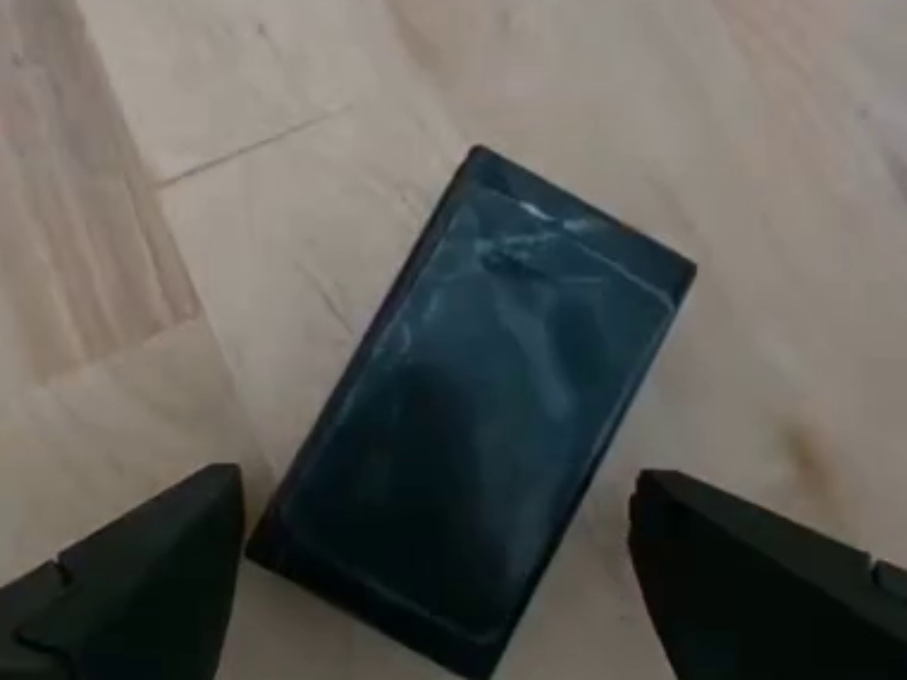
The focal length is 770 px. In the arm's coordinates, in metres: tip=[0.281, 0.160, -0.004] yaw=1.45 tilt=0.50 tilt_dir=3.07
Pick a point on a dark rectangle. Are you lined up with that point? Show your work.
Dark rectangle: at (478, 406)
Spot straight below the gripper: (431, 493)
Offset right in the picture ≈ 0.006 m
Offset up in the picture ≈ 0.011 m
Picture right, in the arm's axes = (cos(yaw), sin(yaw)) = (cos(1.45), sin(1.45)) = (0.121, 0.993)
Picture up, in the arm's axes = (-sin(yaw), cos(yaw)) = (-0.993, 0.121)
Move = offset right * picture right + offset up * picture up = 0.006 * (0.121, 0.993) + 0.011 * (-0.993, 0.121) = (-0.010, 0.007) m
New position = tip + move = (0.281, 0.160) + (-0.010, 0.007) = (0.271, 0.167) m
Length of the move = sqrt((-0.010)^2 + 0.007^2) = 0.012 m
Lined up (within 0.02 m)? 0.012 < 0.02, so yes
